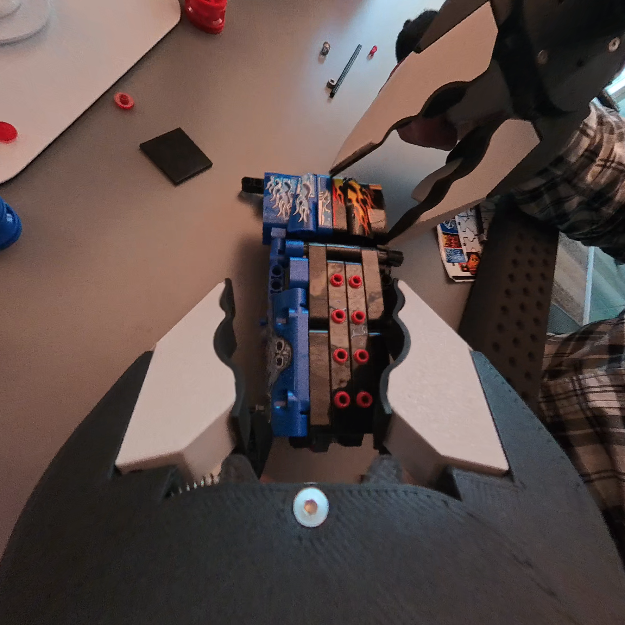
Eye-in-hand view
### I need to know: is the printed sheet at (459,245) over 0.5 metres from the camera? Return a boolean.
false

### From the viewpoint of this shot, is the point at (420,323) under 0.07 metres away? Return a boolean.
false

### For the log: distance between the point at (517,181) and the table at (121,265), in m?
Around 0.235 metres.

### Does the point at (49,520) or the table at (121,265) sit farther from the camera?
the table at (121,265)

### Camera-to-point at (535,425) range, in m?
0.067 metres, roughly.

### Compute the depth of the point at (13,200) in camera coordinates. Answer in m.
Depth: 0.151 metres.

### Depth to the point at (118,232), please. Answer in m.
Roughly 0.169 metres from the viewpoint.

